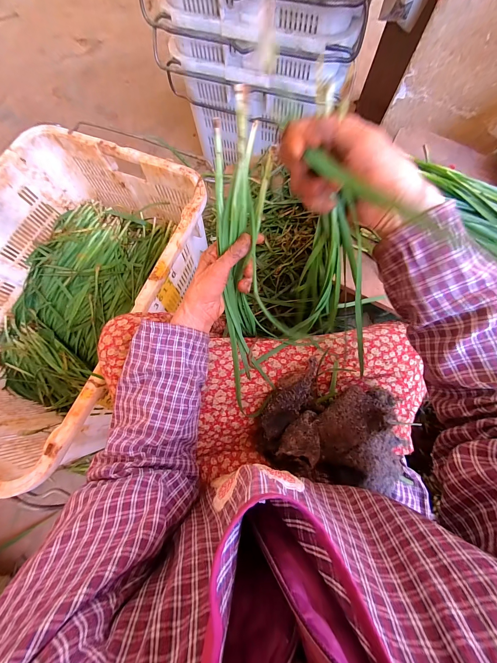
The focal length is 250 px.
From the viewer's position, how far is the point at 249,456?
0.389 meters

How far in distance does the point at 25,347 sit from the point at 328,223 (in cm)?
85.4

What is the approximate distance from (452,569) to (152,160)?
0.745 metres

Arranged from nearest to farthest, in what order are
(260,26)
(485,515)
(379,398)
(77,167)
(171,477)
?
(485,515), (171,477), (379,398), (260,26), (77,167)

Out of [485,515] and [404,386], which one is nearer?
[485,515]

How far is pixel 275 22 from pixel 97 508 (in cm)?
93.8

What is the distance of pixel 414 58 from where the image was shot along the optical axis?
21.72 inches

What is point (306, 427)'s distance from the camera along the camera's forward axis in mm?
350

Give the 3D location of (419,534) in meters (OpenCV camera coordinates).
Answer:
(0.125, 0.148, 0.184)

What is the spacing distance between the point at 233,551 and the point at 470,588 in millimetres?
137

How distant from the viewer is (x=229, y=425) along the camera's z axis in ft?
1.273

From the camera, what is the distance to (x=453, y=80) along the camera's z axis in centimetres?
55.5

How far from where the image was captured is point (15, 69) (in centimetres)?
124.4

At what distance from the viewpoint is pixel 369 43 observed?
836mm

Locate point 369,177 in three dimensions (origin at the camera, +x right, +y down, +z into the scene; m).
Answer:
(0.095, -0.121, 0.197)

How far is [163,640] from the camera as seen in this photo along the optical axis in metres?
0.142

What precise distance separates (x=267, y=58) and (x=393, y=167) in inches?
27.77

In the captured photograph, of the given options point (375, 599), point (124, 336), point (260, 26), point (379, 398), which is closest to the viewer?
point (375, 599)

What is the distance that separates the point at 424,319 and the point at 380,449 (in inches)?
9.10

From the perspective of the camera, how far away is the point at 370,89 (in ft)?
3.031

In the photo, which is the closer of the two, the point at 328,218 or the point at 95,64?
the point at 328,218

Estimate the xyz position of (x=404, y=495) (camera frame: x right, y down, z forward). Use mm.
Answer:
(233, 244, 375)

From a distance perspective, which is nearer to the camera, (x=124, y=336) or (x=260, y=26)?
(x=124, y=336)
